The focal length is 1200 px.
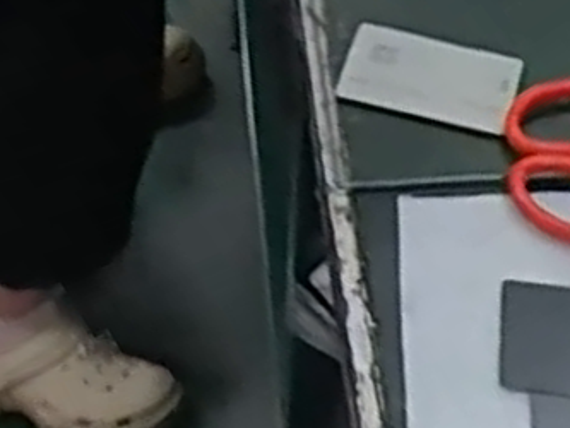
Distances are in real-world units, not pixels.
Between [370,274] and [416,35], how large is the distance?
14.1cm

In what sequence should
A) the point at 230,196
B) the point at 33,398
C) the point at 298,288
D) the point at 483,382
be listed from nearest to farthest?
the point at 483,382 → the point at 298,288 → the point at 33,398 → the point at 230,196

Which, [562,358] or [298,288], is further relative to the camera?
[298,288]

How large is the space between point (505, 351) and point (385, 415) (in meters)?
0.056

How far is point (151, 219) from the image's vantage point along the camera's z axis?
5.053ft

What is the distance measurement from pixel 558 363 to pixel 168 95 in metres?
1.136

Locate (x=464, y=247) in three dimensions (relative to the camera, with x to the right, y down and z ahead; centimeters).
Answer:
(7.8, 1.5, 51.6)

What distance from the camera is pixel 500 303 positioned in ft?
1.628

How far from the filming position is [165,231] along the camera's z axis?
1.533 metres

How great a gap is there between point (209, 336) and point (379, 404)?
0.903 m

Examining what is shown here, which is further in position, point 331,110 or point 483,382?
point 331,110

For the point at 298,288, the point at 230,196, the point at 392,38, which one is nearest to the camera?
the point at 392,38

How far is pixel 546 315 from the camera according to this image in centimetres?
49.4

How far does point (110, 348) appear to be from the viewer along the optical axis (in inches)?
48.75

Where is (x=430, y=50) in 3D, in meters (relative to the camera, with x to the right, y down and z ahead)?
(0.072, -0.081, 0.585)

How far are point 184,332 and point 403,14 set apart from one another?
0.833m

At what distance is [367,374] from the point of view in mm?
478

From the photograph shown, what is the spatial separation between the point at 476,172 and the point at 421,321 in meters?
0.082

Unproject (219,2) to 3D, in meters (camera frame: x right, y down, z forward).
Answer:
(-0.080, -0.264, 1.506)

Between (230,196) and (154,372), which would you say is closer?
(154,372)

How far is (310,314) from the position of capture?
80.0 centimetres

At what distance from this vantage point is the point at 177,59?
153.2cm

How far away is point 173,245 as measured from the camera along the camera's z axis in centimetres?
152.6
